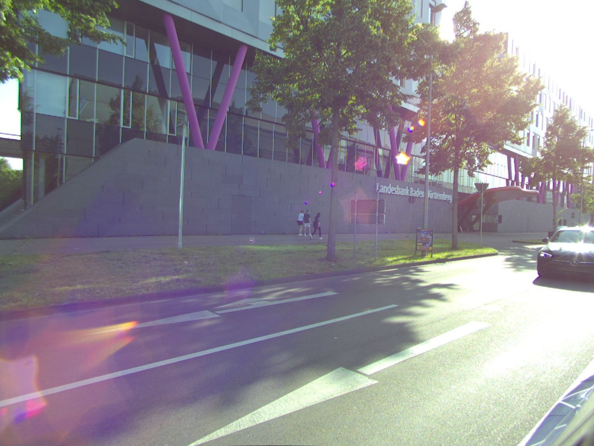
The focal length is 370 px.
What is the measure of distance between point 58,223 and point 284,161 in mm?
14274

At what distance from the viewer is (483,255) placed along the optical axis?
17515 mm

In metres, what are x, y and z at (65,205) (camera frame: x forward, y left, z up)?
(16.37, 10.69, 0.76)

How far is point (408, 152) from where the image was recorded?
122ft

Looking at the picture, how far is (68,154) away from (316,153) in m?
17.8

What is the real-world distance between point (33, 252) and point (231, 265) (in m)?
6.50

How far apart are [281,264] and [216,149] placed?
1275 cm

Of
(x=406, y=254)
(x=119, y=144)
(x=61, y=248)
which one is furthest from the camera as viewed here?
(x=119, y=144)

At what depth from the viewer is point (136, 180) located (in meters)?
18.6

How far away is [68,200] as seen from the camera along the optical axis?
16.5m

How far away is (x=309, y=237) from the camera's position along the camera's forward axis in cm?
2312

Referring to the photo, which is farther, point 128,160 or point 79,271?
point 128,160

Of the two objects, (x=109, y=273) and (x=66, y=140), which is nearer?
(x=109, y=273)

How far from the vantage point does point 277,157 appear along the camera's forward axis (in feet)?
90.3

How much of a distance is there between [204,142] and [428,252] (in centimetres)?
1505

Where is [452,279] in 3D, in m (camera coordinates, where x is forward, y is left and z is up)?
(10.03, -4.10, -1.44)

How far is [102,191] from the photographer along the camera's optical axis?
1747 centimetres

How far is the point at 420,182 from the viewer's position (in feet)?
125

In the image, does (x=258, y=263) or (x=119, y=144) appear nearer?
(x=258, y=263)

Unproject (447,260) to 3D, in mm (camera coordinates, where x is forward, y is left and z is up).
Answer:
(14842, -5857, -1415)

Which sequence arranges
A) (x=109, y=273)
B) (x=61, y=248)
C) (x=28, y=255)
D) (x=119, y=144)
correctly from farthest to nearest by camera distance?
1. (x=119, y=144)
2. (x=61, y=248)
3. (x=28, y=255)
4. (x=109, y=273)

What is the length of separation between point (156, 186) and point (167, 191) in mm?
720

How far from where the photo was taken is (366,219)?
13.7m
